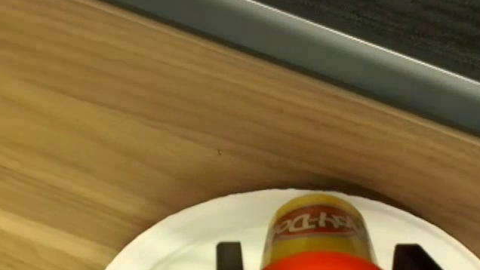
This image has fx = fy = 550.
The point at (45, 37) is 0 centimeters above the table.
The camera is 22 centimeters above the table.
